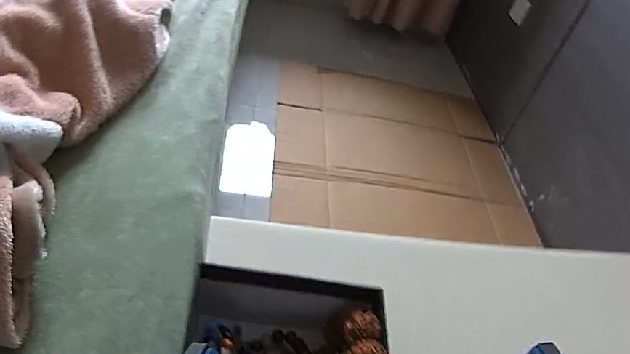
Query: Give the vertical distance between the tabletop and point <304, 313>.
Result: 1.2 inches
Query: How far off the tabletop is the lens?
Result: 10.3 inches
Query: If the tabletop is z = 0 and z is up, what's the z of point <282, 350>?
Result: 0.8 inches
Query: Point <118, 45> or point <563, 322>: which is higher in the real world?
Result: point <118, 45>
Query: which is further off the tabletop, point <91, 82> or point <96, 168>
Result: point <91, 82>
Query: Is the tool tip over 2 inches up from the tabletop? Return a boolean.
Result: true
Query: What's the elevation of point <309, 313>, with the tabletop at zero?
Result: 1.2 inches
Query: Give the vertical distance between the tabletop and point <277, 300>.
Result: 1.6 inches
